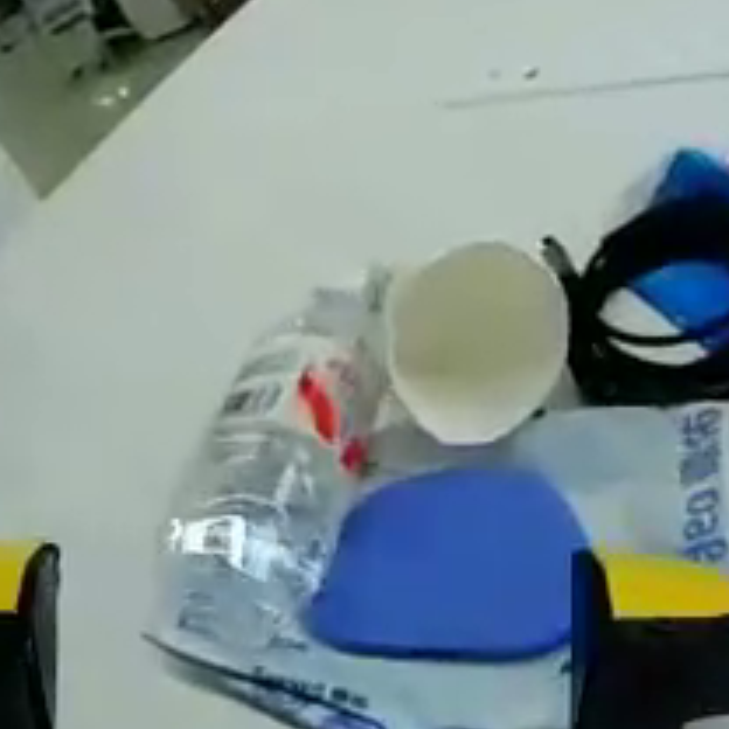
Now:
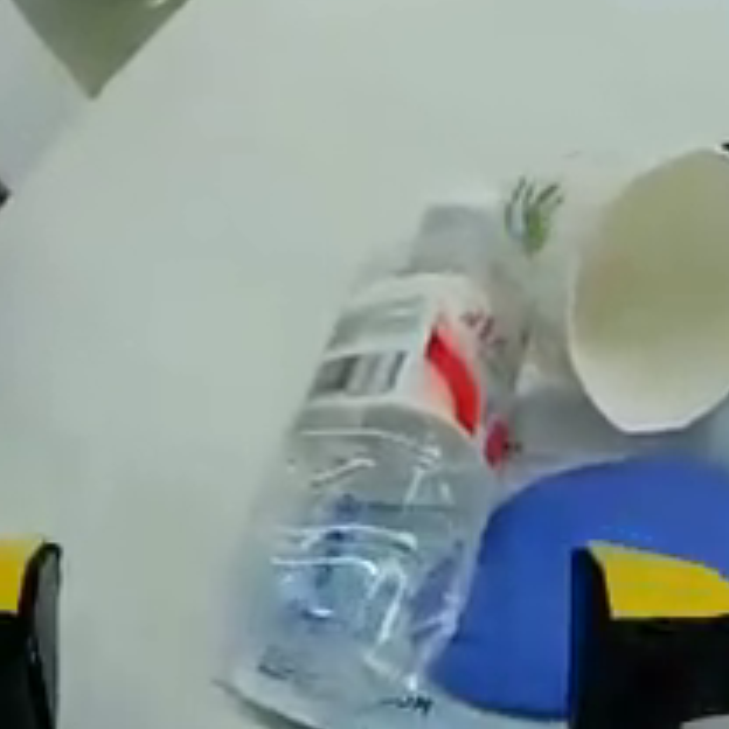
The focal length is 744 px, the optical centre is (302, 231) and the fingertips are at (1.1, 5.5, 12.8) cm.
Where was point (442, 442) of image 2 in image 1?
[309, 450]
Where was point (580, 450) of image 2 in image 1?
[423, 463]
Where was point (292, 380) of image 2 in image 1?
[202, 410]
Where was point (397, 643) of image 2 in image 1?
[281, 601]
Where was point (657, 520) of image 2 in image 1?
[477, 508]
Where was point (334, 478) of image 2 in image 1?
[234, 477]
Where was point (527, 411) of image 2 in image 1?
[384, 437]
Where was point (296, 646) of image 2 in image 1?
[204, 606]
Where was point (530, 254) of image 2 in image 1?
[373, 318]
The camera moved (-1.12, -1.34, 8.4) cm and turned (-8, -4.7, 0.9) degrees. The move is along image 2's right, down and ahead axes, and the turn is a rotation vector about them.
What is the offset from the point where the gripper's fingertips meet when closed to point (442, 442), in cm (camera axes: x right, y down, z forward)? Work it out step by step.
Match in image 1: (309, 450)
Lens distortion: small
Without the rotation = (309, 450) rotated by (8, 4.7, -0.9) degrees = (372, 341)
Parallax in y = 341 - 442 = -101 px
Pixels from centre = 341 - 231 = 110 px
Depth = (focal length · move down - pixels from centre · move ahead) / parallax = (744 · (-1.34) - 110 · 8.4) / (-101) = (-996.96 - 924) / (-101) = -1920.96 / (-101) = 19.0 cm
Right of the camera ≈ 3.7 cm
Down from the camera ≈ 5.6 cm
From the fingertips = (right, down, depth) - fingertips = (3.7, 5.6, 19.0) - (1.1, 5.5, 12.8) = (2.6, 0.1, 6.2) cm
Would the fingertips close on that exact spot? no
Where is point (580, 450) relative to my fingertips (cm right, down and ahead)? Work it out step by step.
Match in image 1: (423, 463)
Lens distortion: too large to triangulate
Depth ≈ 19.8 cm
Right of the camera ≈ 8.0 cm
Down from the camera ≈ 6.3 cm
From the fingertips = (right, down, depth) - fingertips = (8.0, 6.3, 19.8) - (1.1, 5.5, 12.8) = (6.9, 0.8, 7.0) cm
Would the fingertips close on that exact spot? no
